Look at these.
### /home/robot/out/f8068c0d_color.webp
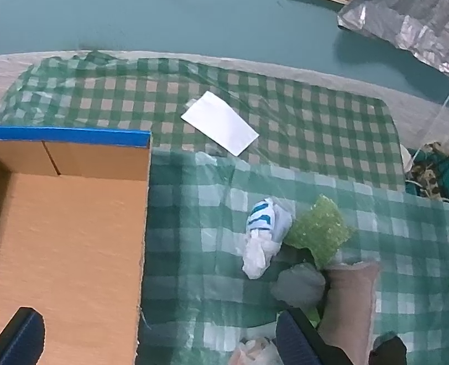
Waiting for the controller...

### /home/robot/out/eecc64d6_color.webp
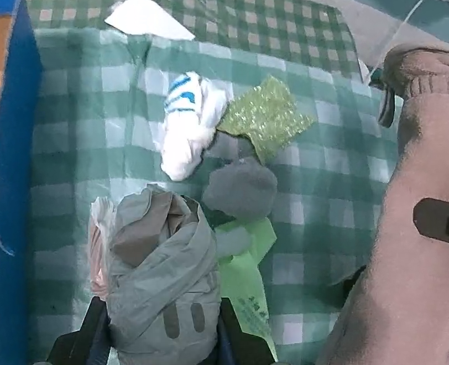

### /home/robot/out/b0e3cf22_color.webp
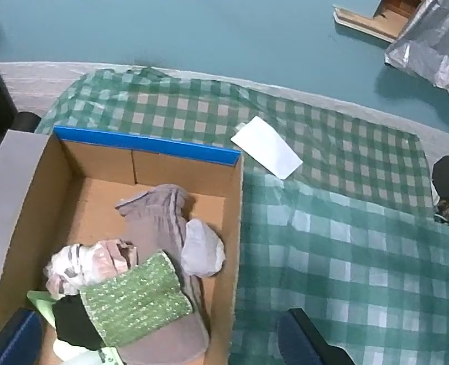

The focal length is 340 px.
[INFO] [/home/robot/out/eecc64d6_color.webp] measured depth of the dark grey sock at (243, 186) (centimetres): 28.5
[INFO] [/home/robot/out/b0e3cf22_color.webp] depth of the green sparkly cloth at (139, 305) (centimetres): 33.1
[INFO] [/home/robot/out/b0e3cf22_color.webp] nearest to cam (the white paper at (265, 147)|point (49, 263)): point (49, 263)
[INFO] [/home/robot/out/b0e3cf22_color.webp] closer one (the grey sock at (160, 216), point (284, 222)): grey sock at (160, 216)
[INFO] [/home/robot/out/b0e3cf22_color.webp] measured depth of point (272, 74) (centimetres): 97.8
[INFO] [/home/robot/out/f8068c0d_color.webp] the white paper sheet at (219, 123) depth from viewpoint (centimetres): 89.7
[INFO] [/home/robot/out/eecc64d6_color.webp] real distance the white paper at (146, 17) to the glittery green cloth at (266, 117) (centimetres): 54.5
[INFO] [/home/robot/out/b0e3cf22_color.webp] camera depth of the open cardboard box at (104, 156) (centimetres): 40.4
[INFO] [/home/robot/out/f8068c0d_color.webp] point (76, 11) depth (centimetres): 75.7
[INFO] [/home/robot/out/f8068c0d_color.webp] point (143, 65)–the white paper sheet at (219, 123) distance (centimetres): 28.2
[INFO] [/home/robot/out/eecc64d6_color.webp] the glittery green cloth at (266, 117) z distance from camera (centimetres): 33.3
